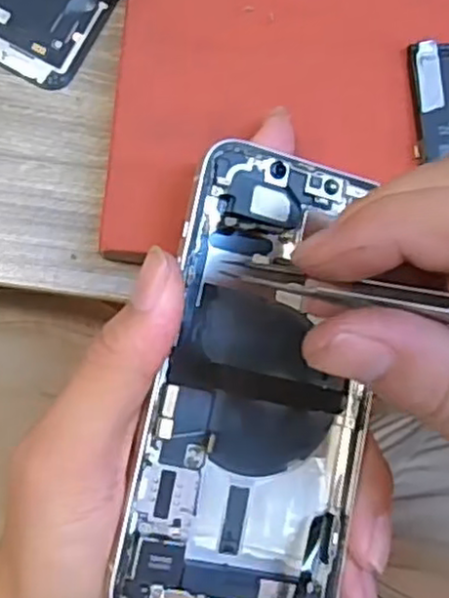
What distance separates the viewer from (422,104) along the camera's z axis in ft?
0.81

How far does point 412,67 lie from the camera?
0.25 meters

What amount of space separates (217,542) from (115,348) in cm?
6.8

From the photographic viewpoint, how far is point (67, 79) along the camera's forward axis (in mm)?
267

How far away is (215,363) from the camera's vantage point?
0.700ft

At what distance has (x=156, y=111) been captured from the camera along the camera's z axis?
236 mm

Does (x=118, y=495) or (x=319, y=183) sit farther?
(x=319, y=183)

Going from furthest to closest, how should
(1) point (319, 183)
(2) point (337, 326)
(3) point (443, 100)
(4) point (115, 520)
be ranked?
(3) point (443, 100) → (1) point (319, 183) → (4) point (115, 520) → (2) point (337, 326)

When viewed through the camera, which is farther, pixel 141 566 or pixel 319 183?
pixel 319 183

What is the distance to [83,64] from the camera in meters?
0.27

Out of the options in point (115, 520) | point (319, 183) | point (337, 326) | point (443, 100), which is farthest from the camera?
point (443, 100)

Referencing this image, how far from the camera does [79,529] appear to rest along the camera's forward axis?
7.72 inches

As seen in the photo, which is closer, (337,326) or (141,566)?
(337,326)

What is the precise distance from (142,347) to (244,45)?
0.12 meters

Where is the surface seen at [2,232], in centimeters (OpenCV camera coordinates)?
(-8.8, -2.6, 26.0)

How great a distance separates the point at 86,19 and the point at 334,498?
0.20 meters

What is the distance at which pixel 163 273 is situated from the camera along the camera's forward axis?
19.6cm

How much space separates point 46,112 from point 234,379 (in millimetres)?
134

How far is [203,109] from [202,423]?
0.354 ft

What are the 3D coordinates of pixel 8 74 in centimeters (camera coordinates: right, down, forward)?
(-8.8, -9.1, 26.2)

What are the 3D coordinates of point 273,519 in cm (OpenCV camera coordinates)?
(1.4, 6.7, 22.1)

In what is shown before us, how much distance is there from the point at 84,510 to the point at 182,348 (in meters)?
0.05

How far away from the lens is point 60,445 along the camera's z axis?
0.643 ft
